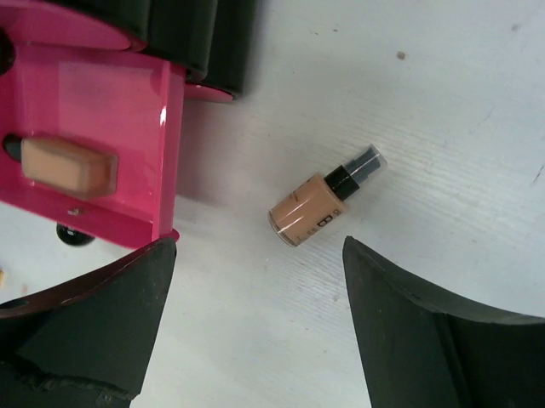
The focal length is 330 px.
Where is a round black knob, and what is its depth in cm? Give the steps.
Pixel: (74, 238)
Endpoints: (56, 231), (87, 243)
Size in the image = √((87 − 56)² + (243 − 231)²) = 33 px
True size ≈ 2.5 cm
Depth = focal length × true size ÷ size in the image = 330 × 2.5 ÷ 33 = 25.0 cm
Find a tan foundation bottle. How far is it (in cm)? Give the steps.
Pixel: (315, 204)
Endpoints: (275, 232), (381, 155)
Size in the image = √((381 − 275)² + (232 − 155)²) = 131 px
True size ≈ 9.6 cm
Depth = focal length × true size ÷ size in the image = 330 × 9.6 ÷ 131 = 24.2 cm
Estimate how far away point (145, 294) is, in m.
0.114
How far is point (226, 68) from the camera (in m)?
0.249
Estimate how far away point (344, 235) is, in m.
0.272
